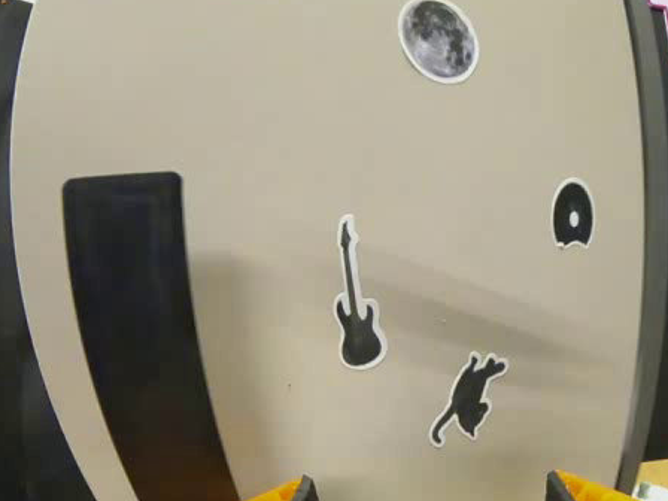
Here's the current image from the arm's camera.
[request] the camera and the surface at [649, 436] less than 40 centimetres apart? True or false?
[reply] false
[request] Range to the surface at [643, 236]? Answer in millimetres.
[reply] about 313 millimetres
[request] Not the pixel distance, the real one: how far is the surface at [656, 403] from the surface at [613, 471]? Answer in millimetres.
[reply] about 635 millimetres
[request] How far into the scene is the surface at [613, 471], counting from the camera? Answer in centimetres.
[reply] about 34.2 centimetres
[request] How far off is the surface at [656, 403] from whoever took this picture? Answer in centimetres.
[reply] about 79.6 centimetres
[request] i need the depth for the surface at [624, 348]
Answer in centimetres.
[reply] about 31.5 centimetres
